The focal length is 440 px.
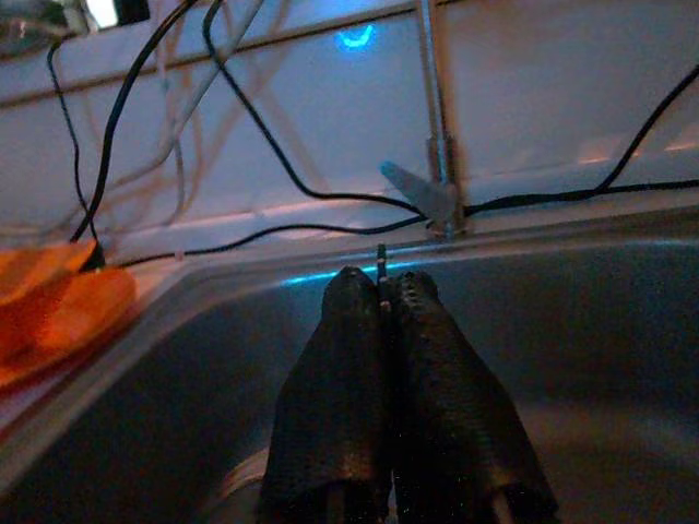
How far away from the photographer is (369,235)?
1.518 ft

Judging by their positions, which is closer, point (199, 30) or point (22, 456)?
point (22, 456)

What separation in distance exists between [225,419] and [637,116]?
0.48m

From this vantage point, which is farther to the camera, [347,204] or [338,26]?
[347,204]

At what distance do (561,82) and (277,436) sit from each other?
0.45 m

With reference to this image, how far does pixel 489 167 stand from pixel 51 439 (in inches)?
16.81

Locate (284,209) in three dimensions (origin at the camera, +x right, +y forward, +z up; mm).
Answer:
(-75, 494, 50)

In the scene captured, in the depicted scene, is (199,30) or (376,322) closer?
(376,322)

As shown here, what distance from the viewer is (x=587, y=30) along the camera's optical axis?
15.36 inches

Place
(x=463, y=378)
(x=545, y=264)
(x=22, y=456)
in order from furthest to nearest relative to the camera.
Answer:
(x=545, y=264) > (x=22, y=456) > (x=463, y=378)

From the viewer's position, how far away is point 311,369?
0.07 m

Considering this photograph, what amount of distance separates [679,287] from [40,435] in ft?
1.48

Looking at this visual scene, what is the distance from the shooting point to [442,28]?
1.325 feet

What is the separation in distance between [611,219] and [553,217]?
0.161 feet

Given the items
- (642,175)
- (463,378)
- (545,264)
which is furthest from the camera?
(642,175)

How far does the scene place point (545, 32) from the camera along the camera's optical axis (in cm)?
39.5

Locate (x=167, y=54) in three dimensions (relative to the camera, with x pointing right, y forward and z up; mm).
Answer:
(-178, 419, 194)

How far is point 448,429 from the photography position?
57mm

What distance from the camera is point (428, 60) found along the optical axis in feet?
1.20

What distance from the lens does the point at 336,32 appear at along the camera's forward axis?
41.7 centimetres

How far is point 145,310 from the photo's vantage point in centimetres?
38.8

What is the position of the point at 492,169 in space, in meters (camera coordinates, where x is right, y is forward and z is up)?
(0.148, 0.452, 0.087)

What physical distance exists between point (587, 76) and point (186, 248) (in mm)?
462
